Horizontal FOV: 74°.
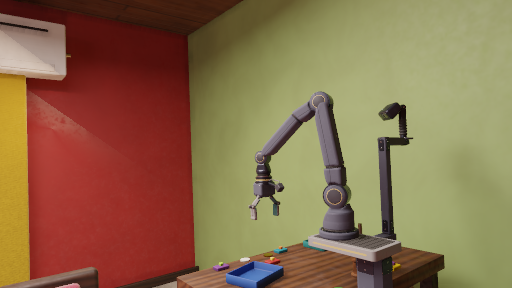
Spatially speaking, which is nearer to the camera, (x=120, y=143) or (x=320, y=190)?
(x=320, y=190)

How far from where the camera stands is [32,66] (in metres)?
2.60

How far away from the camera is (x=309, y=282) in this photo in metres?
1.25

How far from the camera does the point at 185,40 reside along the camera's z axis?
376.5 centimetres

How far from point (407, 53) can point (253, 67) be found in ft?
4.42

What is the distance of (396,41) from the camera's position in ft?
6.10

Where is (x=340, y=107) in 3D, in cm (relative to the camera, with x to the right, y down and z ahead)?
(53.9, -23.3, 216.0)

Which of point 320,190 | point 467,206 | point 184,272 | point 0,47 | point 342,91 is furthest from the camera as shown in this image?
point 184,272

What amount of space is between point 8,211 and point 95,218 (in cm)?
69.3

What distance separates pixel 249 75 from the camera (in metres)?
2.90

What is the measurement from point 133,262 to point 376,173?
2522 mm

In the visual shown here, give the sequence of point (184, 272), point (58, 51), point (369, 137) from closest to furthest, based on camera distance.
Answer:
1. point (369, 137)
2. point (58, 51)
3. point (184, 272)

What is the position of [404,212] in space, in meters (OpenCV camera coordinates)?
(0.805, 0.371, 1.837)

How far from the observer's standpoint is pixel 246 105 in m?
2.94

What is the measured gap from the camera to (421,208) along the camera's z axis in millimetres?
1764

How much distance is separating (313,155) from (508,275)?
122.1 centimetres

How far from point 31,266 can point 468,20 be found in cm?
347.7

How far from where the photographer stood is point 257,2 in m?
2.81

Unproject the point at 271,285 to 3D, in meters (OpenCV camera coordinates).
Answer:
(0.056, 0.515, 1.234)

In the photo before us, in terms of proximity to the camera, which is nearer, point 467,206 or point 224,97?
point 467,206

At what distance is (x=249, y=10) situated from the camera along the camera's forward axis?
2.89m

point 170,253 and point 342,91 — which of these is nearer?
point 342,91

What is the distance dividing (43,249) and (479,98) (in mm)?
3288
